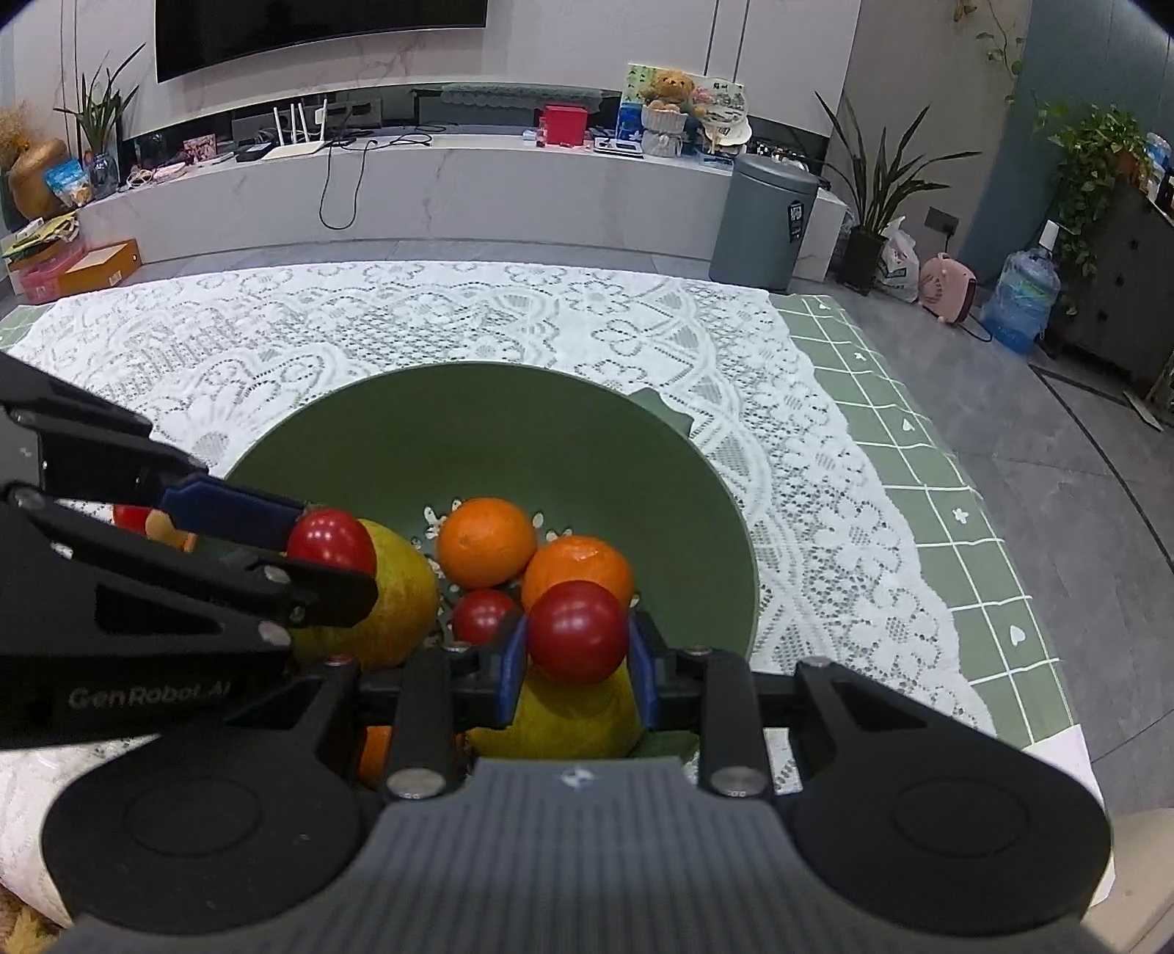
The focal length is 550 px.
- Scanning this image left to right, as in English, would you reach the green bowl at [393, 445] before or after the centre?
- Before.
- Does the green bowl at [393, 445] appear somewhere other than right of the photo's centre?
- Yes.
